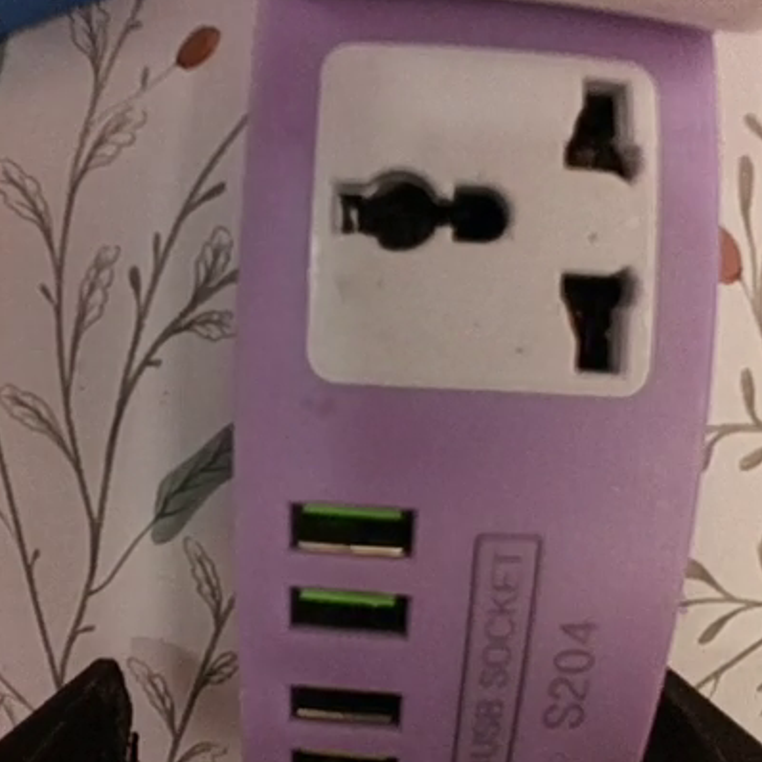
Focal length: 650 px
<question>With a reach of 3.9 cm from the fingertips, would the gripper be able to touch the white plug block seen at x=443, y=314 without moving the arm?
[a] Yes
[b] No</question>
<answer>b</answer>
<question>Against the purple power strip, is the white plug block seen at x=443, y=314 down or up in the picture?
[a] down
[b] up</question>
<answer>b</answer>
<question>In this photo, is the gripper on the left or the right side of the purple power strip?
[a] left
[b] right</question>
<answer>a</answer>
